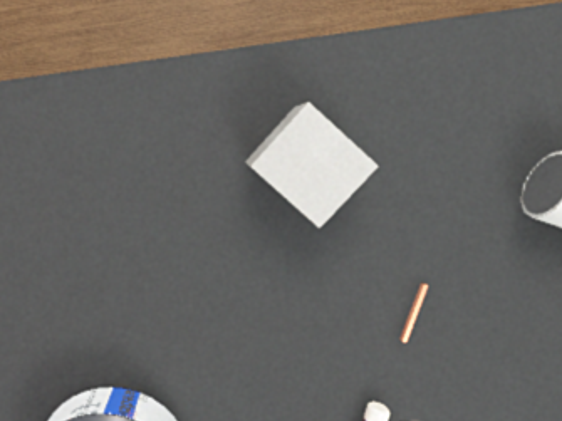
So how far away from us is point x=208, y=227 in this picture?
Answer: 257 mm
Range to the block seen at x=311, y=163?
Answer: 222 mm
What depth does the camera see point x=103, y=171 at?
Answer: 245 mm
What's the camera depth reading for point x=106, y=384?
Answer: 262 mm
